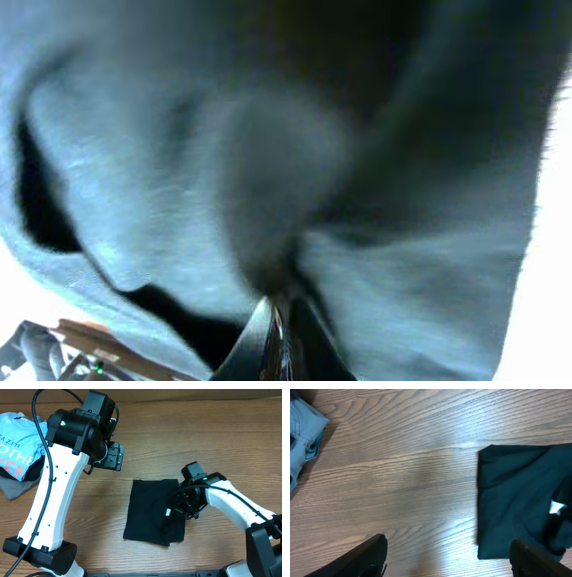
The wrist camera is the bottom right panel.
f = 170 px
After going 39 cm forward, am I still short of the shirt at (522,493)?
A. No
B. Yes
A
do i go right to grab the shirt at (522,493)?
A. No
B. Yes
B
